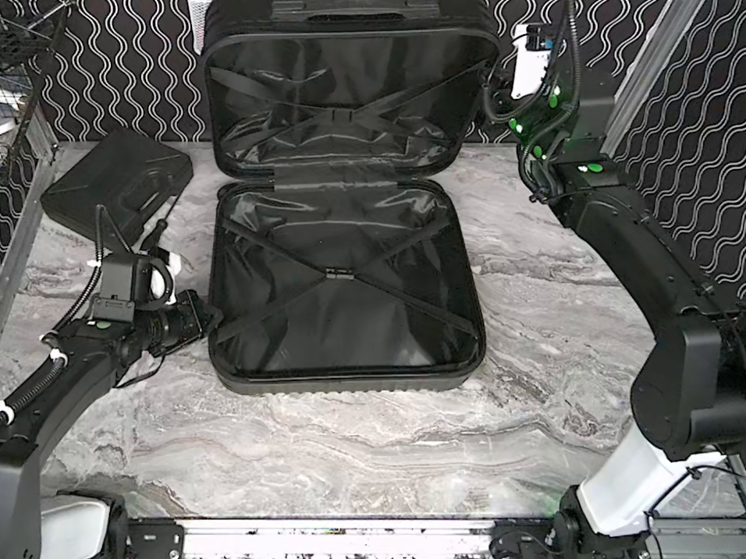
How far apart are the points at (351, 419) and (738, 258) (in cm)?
62.4
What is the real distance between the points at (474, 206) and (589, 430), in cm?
43.5
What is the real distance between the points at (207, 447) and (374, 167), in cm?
54.6
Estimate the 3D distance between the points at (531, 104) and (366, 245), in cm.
41.8
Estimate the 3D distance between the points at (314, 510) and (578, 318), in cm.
53.9
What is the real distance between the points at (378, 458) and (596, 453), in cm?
31.7
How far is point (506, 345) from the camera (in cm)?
94.5
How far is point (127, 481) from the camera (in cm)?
81.9
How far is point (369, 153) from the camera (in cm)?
105.6
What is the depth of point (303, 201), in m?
1.058
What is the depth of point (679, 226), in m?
1.017
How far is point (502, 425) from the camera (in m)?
0.867
